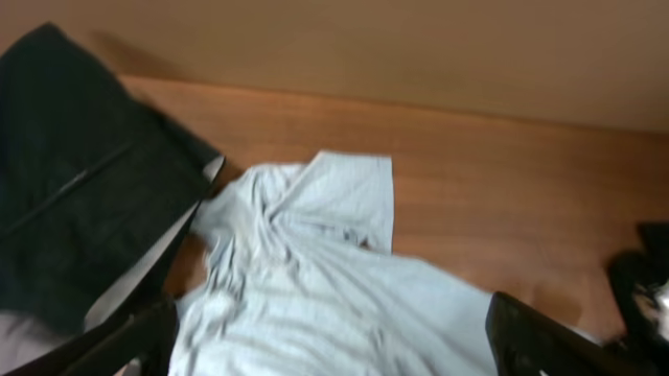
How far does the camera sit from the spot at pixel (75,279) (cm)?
The depth is 29.8 cm.
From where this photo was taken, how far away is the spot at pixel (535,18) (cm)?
I'd say 41.1 cm.
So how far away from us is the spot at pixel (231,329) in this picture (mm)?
411 mm, roughly.
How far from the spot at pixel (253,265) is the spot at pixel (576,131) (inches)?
Estimated: 25.2 in.
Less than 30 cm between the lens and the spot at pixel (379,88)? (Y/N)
N.
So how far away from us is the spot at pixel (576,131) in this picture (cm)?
The camera is 64.4 cm from the spot at pixel (576,131).
